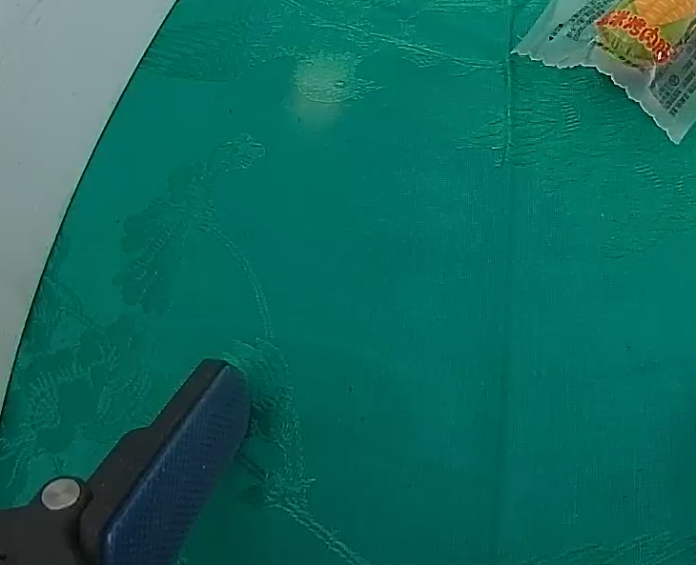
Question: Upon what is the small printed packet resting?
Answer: The packet is resting on a green cloth.

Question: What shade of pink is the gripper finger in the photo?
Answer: The gripper finger is not pink; it is dark blue and black.

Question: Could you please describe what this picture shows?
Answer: The picture shows a green cloth with a raised floral pattern, a partly visible printed packet at the upper right, and a dark blue and black gripper finger at the lower left.

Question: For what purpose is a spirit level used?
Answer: A spirit level is used to check whether a surface is horizontal or vertical.

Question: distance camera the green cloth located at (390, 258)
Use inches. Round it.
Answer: 5 inches

